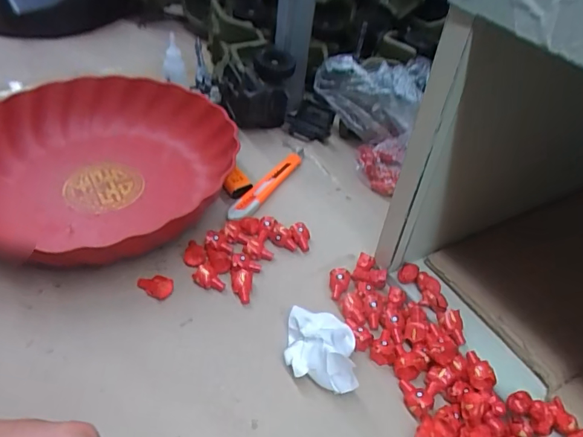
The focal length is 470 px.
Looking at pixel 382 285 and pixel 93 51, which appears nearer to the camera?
pixel 382 285

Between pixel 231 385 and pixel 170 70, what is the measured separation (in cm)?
38.3

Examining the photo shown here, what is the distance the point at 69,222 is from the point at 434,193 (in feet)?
0.99

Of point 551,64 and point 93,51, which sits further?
point 93,51

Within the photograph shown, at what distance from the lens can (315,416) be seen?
307mm

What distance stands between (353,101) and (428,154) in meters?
0.20

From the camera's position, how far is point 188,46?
0.63 m

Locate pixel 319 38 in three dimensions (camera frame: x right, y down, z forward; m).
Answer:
(0.035, -0.225, 0.589)

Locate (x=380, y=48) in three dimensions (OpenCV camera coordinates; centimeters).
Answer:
(11.0, -20.8, 57.9)

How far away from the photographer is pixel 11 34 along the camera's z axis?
629mm

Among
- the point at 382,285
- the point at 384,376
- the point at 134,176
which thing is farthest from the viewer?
the point at 134,176

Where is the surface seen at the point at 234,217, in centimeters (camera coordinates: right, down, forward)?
(-5.1, -0.1, 42.9)

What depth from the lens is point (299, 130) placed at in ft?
1.80

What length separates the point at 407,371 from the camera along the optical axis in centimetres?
32.7

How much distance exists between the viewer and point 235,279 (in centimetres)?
36.7

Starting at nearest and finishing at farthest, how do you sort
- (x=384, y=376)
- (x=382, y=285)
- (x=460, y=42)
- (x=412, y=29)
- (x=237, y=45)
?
(x=460, y=42), (x=384, y=376), (x=382, y=285), (x=237, y=45), (x=412, y=29)

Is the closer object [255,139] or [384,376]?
[384,376]

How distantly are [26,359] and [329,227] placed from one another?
0.859 feet

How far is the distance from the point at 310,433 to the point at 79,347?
0.17 m

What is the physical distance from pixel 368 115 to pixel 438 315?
0.23 meters

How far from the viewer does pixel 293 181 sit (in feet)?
1.60

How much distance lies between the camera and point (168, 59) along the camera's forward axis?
21.29 inches

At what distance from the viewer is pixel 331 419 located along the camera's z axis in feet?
1.01
